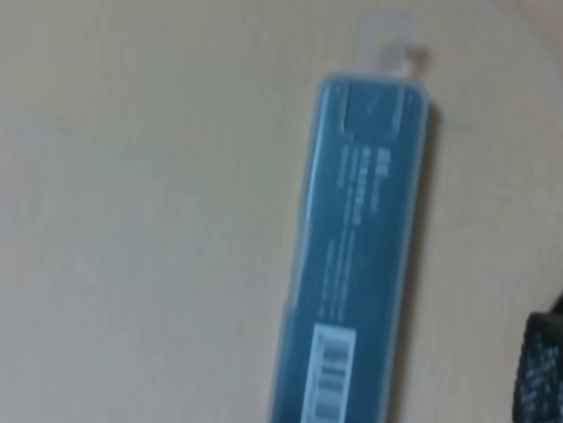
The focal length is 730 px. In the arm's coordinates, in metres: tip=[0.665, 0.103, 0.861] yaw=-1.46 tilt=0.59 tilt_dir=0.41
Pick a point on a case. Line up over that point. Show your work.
Case: pixel (349, 334)
Going straight down, the gripper lands at: (285, 342)
Gap right in the picture ≈ 0.018 m
Gap up in the picture ≈ 0.003 m
Picture right, in the arm's axes = (cos(yaw), sin(yaw)) = (cos(-1.46), sin(-1.46)) = (0.111, -0.994)
Picture up, in the arm's axes = (-sin(yaw), cos(yaw)) = (0.994, 0.111)
Move = gap right × picture right + gap up × picture up = 0.018 × (0.111, -0.994) + 0.003 × (0.994, 0.111) = (0.005, -0.018) m
New position = tip + move = (0.665, 0.103) + (0.005, -0.018) = (0.670, 0.085) m
Length of the move = √(0.005² + (-0.018)²) = 0.019 m
Already lined up (within 0.02 m)? 0.019 < 0.02, so yes
